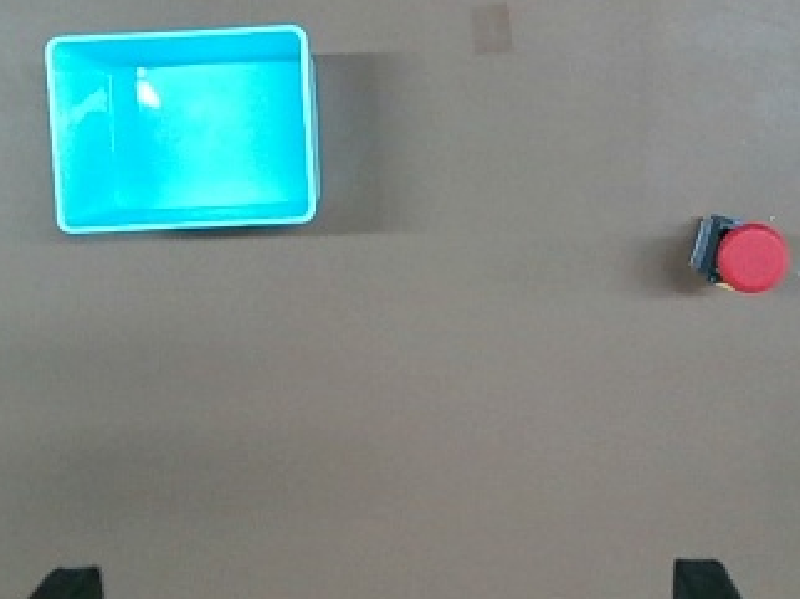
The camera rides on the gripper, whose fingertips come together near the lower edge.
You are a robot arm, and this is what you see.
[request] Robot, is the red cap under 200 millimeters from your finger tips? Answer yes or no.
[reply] no
